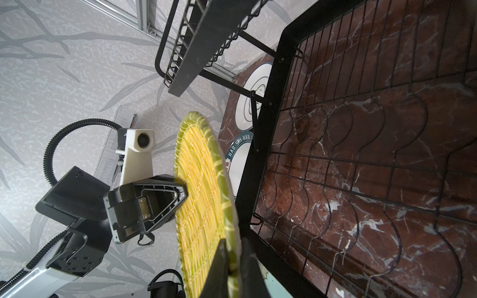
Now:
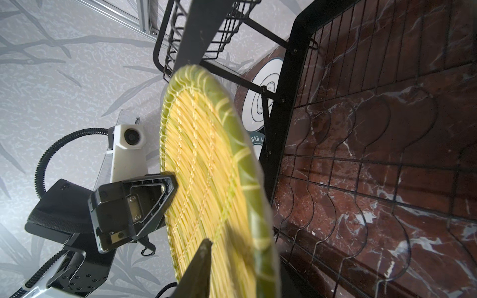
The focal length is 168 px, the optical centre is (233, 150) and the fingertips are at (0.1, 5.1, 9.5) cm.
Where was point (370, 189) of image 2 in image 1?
[337, 182]
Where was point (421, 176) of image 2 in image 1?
[373, 171]
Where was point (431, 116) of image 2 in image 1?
[381, 123]
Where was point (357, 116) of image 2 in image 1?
[330, 120]
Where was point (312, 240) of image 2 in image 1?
[290, 225]
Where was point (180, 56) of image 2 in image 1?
[180, 71]
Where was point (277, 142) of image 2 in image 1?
[264, 141]
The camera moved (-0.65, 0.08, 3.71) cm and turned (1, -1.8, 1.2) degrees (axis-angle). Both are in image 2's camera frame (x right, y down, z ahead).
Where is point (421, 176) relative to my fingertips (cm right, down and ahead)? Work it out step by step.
Match in image 1: (373, 171)
Lens distortion: small
Corrected for the turn = (373, 171) rotated by (-1, 1.8, -1.2) degrees = (383, 172)
Shift in x = 383 - 421 = -38 px
Pixels from centre = 383 - 233 = 150 px
Depth = (focal length * move right - pixels from centre * move ahead) / shift = (168 * (-0.65) - 150 * 3.71) / (-38) = (-109.2 - 556.5) / (-38) = -665.7 / (-38) = 17.5 cm
Right of the camera ≈ 19.8 cm
Down from the camera ≈ 2.6 cm
Offset = (right, down, depth) - fingertips = (19.8, 2.6, 17.5) - (0.1, 5.1, 9.5) = (19.7, -2.5, 8.0) cm
Between the fingers? no
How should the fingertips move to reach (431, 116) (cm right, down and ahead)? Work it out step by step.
Match in image 1: (381, 123)
Lens distortion: small
Corrected for the turn = (381, 123) rotated by (-1, 1.8, -1.2) degrees = (390, 122)
Shift in x = 390 - 431 = -41 px
Pixels from centre = 390 - 233 = 157 px
Depth = (focal length * move right - pixels from centre * move ahead) / shift = (168 * (-0.65) - 157 * 3.71) / (-41) = (-109.2 - 582.47) / (-41) = -691.67 / (-41) = 16.9 cm
Right of the camera ≈ 20.1 cm
Down from the camera ≈ -3.2 cm
Offset = (right, down, depth) - fingertips = (20.1, -3.2, 16.9) - (0.1, 5.1, 9.5) = (20.0, -8.3, 7.4) cm
Between the fingers? no
